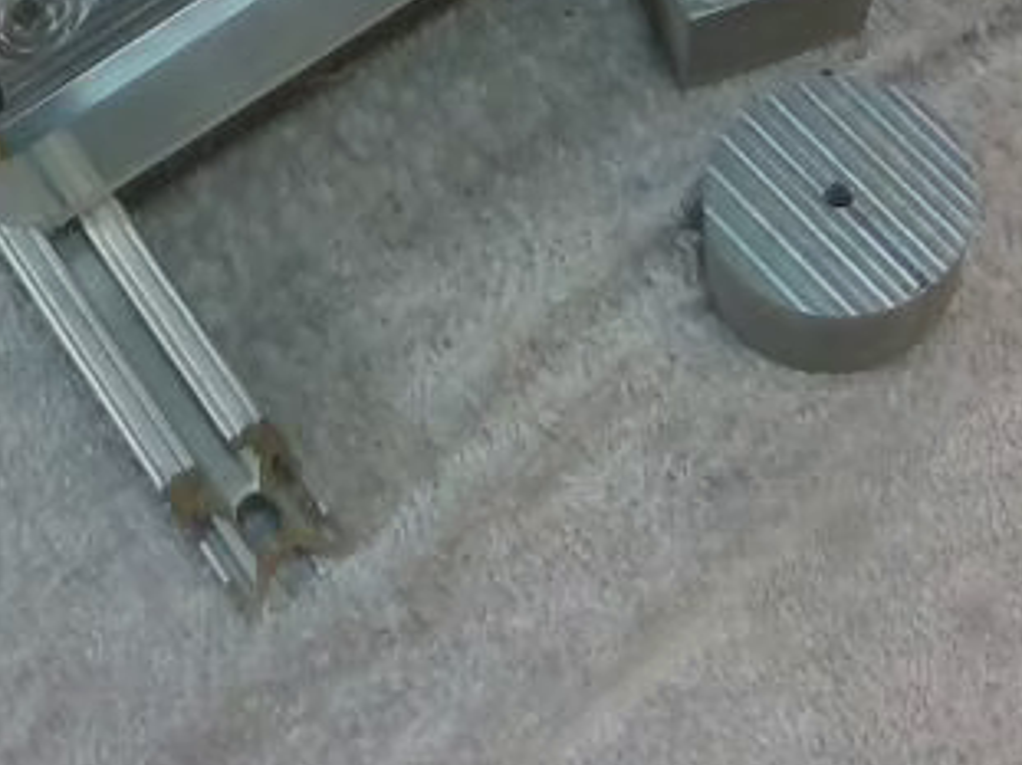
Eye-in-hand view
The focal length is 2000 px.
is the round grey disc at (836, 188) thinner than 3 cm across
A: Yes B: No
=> B: No
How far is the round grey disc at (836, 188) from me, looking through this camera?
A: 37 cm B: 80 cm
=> A: 37 cm
